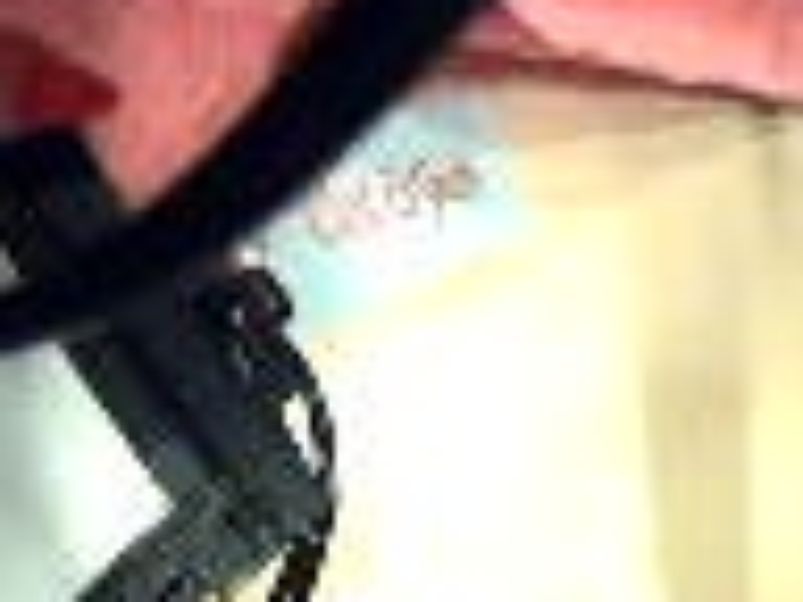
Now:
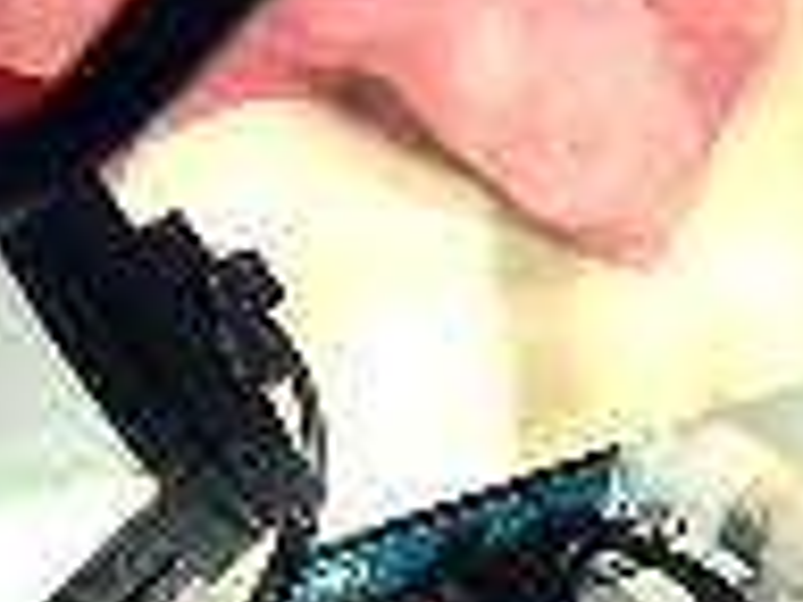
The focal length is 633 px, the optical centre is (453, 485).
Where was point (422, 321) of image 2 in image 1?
[471, 596]
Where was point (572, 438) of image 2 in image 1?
out of view
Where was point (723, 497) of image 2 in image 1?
out of view
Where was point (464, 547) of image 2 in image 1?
out of view
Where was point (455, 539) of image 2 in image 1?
out of view
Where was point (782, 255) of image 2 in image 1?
out of view
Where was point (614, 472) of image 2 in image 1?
out of view
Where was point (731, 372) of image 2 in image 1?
out of view
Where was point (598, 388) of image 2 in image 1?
out of view
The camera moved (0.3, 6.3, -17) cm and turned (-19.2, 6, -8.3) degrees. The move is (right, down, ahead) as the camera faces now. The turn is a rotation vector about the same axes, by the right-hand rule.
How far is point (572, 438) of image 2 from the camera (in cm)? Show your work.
In image 1: out of view, so can't triangulate
Depth ~ 47.1 cm
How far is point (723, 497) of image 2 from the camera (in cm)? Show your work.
In image 1: out of view, so can't triangulate
Depth ~ 49.9 cm
